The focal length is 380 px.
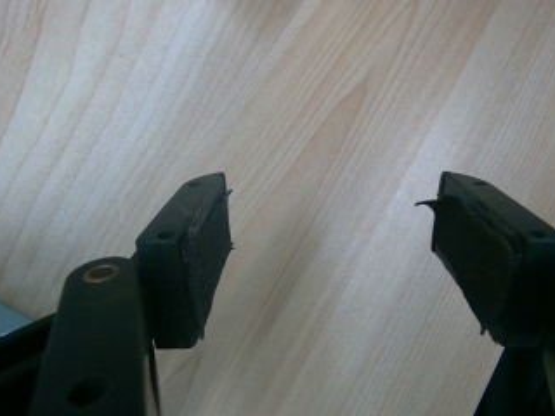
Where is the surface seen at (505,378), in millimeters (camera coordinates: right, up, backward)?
(110, -83, -173)

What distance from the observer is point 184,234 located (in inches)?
3.12

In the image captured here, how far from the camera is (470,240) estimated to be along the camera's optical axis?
86 millimetres

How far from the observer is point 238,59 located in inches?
6.83

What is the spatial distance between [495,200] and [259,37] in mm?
133

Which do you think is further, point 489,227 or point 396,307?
point 396,307

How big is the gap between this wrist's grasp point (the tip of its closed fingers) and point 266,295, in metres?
0.07

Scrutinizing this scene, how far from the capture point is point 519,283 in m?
0.07

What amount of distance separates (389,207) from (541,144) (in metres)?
0.09

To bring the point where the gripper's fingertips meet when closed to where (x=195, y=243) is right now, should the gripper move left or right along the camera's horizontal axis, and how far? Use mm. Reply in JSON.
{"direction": "left", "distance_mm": 31}

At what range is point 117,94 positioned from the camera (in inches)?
6.67

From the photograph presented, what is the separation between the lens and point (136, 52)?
0.562 feet

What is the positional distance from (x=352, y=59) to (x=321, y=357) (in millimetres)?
139

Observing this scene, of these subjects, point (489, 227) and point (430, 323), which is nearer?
point (489, 227)

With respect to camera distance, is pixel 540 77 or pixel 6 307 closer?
pixel 6 307

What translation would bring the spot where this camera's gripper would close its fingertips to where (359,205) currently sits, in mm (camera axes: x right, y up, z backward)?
(25, -3, -65)

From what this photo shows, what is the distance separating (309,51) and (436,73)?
6.4cm

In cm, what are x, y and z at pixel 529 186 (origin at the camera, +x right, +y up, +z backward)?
(12.6, 1.1, -17.8)

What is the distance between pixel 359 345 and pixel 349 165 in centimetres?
8.2

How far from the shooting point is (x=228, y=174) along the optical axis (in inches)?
6.67

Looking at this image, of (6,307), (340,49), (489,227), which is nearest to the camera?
(489,227)

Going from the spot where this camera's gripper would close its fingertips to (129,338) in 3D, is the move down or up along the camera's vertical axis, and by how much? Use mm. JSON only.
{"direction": "down", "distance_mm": 25}

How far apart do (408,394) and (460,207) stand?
0.12m

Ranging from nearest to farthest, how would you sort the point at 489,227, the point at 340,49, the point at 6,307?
the point at 489,227 < the point at 6,307 < the point at 340,49

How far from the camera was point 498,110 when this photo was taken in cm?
18.0

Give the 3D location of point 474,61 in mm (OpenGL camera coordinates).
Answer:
(99, 74, -181)

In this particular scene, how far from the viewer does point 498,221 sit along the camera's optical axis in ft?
0.25
